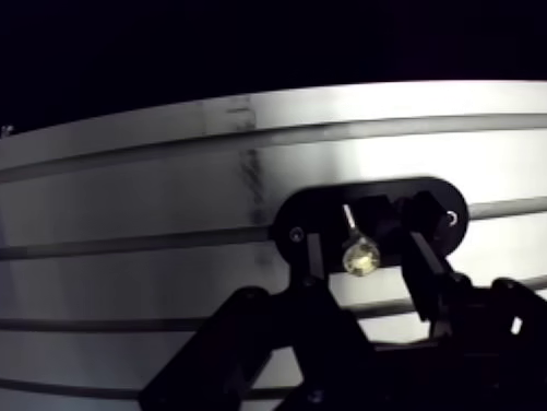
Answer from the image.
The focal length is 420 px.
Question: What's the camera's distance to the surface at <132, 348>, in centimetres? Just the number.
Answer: 23.7

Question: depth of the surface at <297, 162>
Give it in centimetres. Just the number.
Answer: 21.7

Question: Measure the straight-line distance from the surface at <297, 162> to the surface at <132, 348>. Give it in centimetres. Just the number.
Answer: 15.0

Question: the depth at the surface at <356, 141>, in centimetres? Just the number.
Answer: 21.4

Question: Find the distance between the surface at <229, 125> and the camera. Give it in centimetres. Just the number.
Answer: 21.6

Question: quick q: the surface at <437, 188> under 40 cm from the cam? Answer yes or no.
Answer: Yes

